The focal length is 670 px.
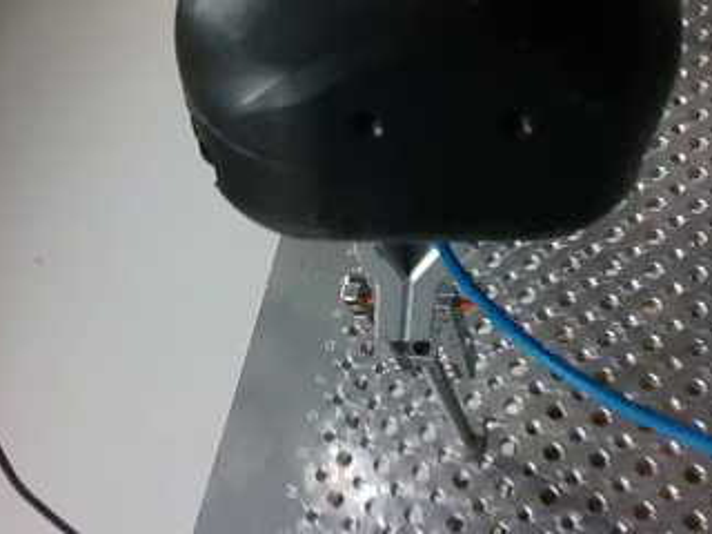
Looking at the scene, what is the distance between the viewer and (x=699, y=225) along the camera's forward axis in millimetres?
354

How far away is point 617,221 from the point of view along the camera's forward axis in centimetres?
36.6

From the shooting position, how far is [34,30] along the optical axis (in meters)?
1.791

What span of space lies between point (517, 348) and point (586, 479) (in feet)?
0.235

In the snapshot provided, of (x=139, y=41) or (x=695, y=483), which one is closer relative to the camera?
(x=695, y=483)

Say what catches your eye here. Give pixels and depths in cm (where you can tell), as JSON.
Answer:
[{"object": "blue cable", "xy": [586, 386]}, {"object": "thin post", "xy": [452, 394], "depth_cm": 27.3}]

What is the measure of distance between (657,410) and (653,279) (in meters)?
0.070

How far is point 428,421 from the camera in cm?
33.7

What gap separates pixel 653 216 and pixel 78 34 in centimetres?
171.5

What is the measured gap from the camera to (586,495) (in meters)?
0.301

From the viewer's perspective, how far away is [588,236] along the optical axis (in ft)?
1.199

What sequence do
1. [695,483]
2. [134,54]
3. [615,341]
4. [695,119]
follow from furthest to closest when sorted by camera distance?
[134,54]
[695,119]
[615,341]
[695,483]

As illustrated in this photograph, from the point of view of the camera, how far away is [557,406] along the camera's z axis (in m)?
0.327

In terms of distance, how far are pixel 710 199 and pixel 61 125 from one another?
1512mm

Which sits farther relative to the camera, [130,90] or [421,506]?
[130,90]

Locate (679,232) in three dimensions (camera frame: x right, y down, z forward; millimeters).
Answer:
(168, -18, 355)

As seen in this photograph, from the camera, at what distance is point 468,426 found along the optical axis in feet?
0.999

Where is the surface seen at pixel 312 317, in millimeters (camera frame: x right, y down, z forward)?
(-25, 29, 387)
